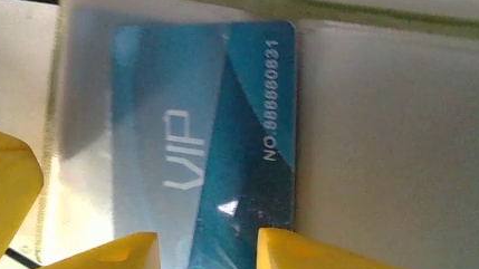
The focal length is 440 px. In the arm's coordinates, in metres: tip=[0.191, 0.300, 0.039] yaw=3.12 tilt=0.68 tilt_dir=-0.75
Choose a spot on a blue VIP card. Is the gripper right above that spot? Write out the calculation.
Blue VIP card: pixel (203, 117)
Where the gripper would land: (245, 228)
Gap right in the image: about -0.011 m
Gap up in the image: about 0.027 m
Image right, in the arm's axes = (cos(yaw), sin(yaw)) = (cos(3.12), sin(3.12)) = (-1.000, 0.022)
Image up, in the arm's axes = (-sin(yaw), cos(yaw)) = (-0.022, -1.000)
Move = gap right * image right + gap up * image up = -0.011 * (-1.000, 0.022) + 0.027 * (-0.022, -1.000) = (0.010, -0.027) m
New position = tip + move = (0.191, 0.300) + (0.010, -0.027) = (0.201, 0.273) m
Length of the move = sqrt(0.010^2 + (-0.027)^2) = 0.029 m
Lined up (within 0.02 m)? 0.029 >= 0.02, so no
